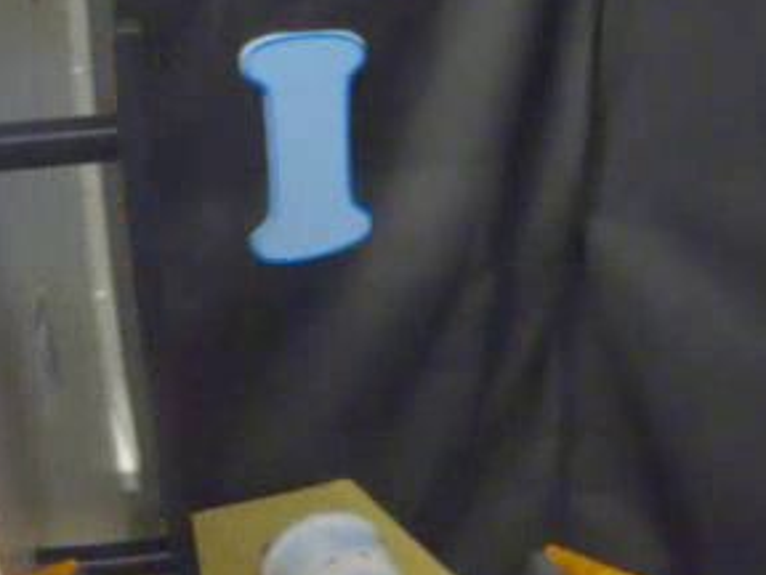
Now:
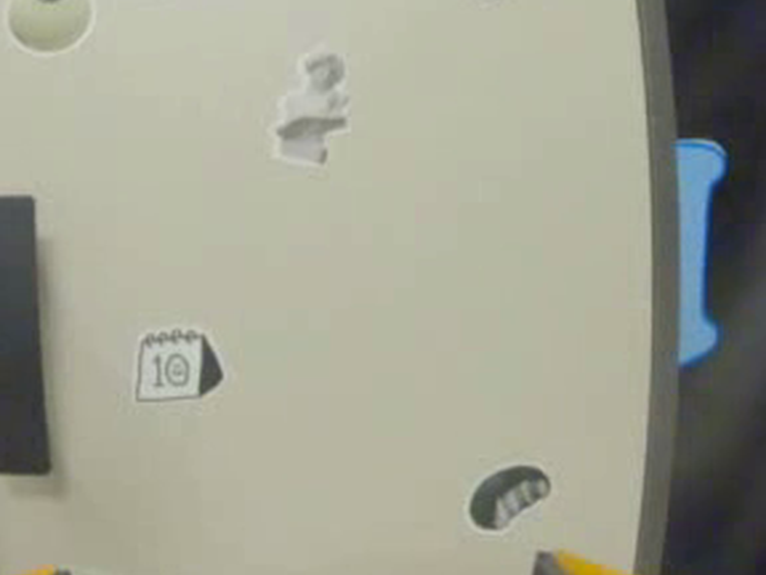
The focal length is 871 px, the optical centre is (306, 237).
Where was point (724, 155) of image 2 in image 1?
[364, 46]
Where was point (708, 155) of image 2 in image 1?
[345, 46]
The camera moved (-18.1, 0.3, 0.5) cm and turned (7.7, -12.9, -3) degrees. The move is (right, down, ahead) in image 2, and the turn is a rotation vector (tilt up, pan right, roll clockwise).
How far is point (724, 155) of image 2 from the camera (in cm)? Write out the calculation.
Same point in image 1: (364, 46)
Lens distortion: too large to triangulate
Depth: about 83.6 cm
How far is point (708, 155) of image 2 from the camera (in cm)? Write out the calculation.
Same point in image 1: (345, 46)
Lens distortion: too large to triangulate
Depth: about 82.6 cm
